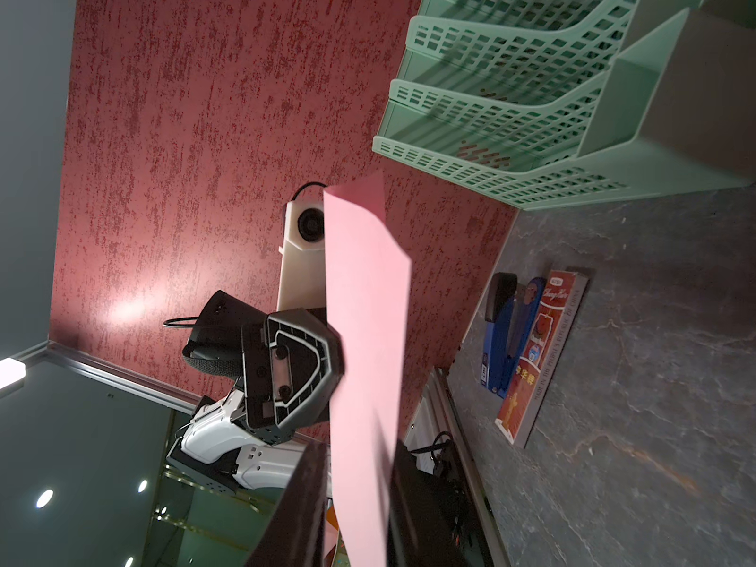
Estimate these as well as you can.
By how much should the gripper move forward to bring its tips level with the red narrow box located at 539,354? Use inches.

approx. 9.0in

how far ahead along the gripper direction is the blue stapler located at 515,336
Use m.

approx. 0.278m

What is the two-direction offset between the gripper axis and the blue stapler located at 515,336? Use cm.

21.3cm to the right and 16.1cm down

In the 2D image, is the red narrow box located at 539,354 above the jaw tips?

yes

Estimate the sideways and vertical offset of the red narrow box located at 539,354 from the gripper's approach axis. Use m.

0.216m to the right and 0.149m down

